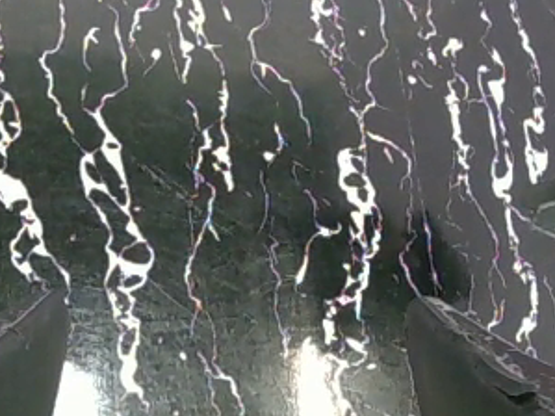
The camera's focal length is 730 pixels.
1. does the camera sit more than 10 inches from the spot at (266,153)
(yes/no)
Yes
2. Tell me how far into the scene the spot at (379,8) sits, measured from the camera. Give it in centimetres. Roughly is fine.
52 centimetres
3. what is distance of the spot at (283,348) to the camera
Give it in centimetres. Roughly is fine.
41 centimetres
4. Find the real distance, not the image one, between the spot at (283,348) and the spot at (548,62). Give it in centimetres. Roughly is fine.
34 centimetres
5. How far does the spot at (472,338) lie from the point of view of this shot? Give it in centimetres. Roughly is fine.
12 centimetres
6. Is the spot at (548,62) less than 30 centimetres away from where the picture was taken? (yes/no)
No
